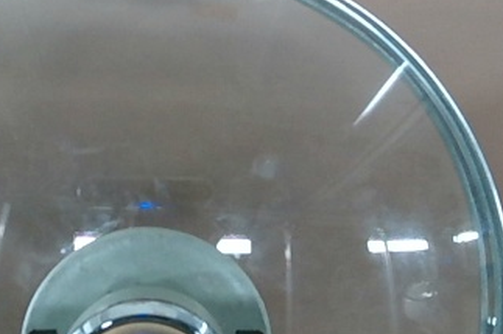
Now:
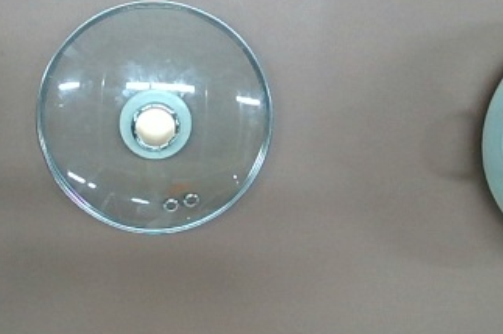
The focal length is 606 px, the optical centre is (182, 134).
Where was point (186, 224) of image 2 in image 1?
out of view
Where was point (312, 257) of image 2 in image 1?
out of view
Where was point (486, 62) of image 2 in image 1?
out of view
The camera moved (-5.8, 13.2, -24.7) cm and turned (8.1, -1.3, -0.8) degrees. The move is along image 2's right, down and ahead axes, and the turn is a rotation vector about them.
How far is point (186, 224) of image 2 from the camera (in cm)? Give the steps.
Match in image 1: out of view, so can't triangulate
Estimated depth ≈ 63.4 cm
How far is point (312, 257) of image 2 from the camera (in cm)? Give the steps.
Match in image 1: out of view, so can't triangulate
Estimated depth ≈ 64.6 cm
